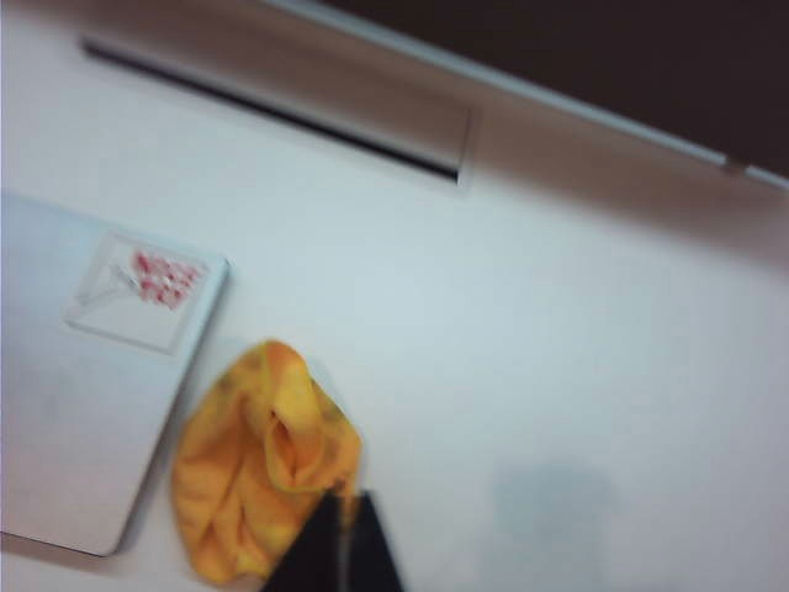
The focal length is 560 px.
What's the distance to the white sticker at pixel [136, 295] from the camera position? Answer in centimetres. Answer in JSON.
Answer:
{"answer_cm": 42.4}
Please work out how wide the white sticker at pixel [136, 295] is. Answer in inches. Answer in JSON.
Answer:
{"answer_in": 3.1}
